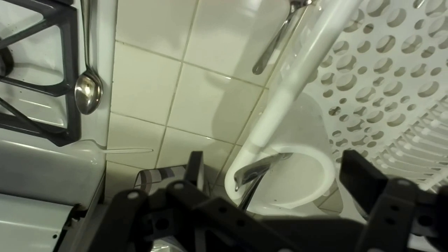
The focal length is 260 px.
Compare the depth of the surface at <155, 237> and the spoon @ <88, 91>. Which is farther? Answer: the spoon @ <88, 91>
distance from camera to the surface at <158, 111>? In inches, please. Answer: about 15in
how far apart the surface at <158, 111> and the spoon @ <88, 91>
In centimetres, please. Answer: about 9cm
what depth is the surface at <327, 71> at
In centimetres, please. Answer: about 31cm
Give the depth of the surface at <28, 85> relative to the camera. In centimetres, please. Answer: about 33cm
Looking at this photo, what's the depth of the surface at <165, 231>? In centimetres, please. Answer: about 11cm
